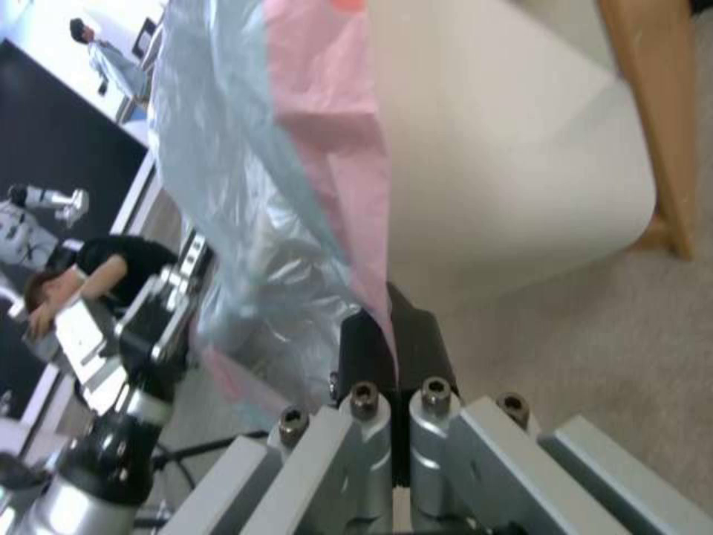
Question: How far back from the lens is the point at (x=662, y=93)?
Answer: 432 mm

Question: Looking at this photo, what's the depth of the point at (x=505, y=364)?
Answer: 623 mm

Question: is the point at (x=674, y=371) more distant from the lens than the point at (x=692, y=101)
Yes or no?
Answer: no

